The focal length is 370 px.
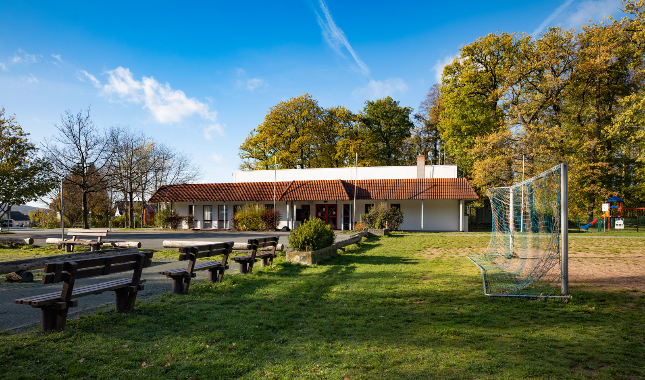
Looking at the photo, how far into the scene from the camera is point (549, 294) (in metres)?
6.48

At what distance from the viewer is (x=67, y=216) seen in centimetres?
4553

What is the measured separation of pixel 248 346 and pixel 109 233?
25.7m

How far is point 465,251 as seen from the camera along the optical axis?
13.6m

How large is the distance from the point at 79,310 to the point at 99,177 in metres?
38.2

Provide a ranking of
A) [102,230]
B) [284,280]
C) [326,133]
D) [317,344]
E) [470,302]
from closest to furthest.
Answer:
1. [317,344]
2. [470,302]
3. [284,280]
4. [102,230]
5. [326,133]

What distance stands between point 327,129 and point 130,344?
39020 mm

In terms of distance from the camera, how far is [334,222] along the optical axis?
31.1 meters

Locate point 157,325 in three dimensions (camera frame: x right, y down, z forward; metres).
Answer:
(-2.15, 1.76, 4.75)

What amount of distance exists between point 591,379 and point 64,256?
380 inches

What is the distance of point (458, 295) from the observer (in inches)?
259

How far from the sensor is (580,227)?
2895cm

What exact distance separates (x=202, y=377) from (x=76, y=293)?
7.75ft

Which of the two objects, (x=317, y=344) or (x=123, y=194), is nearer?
(x=317, y=344)

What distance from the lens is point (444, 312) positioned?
5543mm

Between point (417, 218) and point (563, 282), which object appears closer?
point (563, 282)

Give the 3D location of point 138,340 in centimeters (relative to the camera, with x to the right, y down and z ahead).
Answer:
(-212, 173, 421)

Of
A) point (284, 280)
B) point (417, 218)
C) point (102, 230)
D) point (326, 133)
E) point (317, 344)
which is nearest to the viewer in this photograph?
point (317, 344)

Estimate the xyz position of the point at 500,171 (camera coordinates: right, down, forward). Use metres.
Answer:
(13.45, -1.43, 27.61)

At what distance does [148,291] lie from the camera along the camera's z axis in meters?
6.81

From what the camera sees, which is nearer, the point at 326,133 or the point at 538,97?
the point at 538,97

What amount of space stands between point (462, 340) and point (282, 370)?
218 centimetres

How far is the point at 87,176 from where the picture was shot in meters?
31.9
